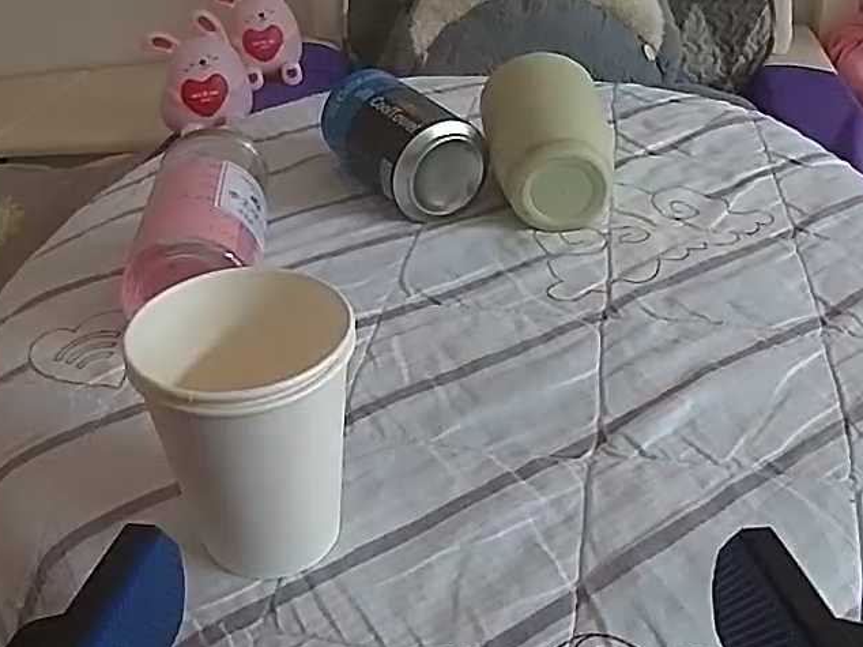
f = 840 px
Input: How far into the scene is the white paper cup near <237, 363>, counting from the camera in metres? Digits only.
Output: 0.260
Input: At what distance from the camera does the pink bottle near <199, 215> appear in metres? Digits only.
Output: 0.382
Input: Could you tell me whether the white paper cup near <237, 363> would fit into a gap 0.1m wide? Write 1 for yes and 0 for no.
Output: 1
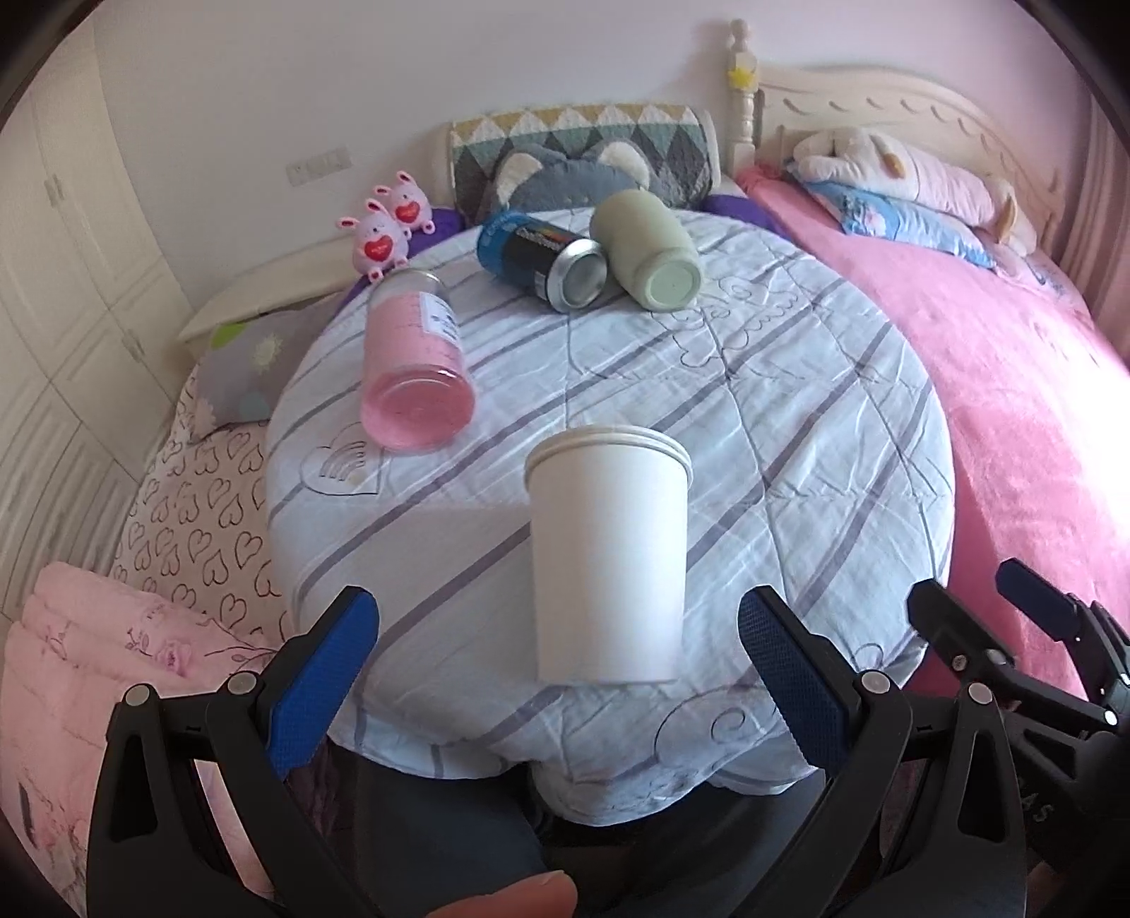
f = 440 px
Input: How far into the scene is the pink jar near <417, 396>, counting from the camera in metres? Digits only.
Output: 0.230
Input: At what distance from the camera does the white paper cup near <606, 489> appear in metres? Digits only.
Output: 0.156
